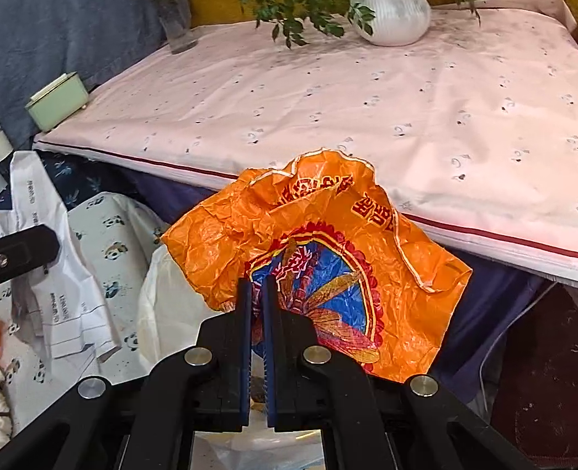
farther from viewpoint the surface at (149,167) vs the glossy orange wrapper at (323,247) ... The surface at (149,167).
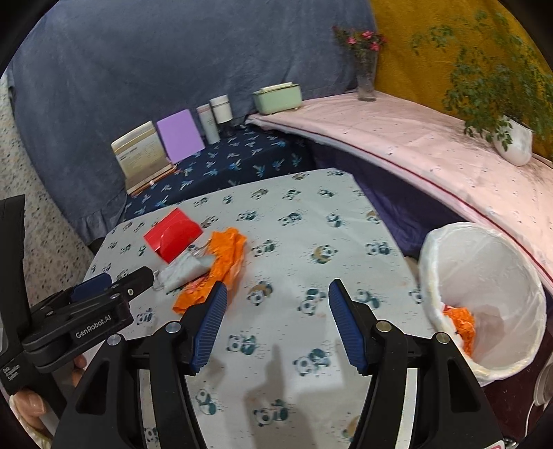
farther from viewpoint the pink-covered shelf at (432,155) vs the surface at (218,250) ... The pink-covered shelf at (432,155).
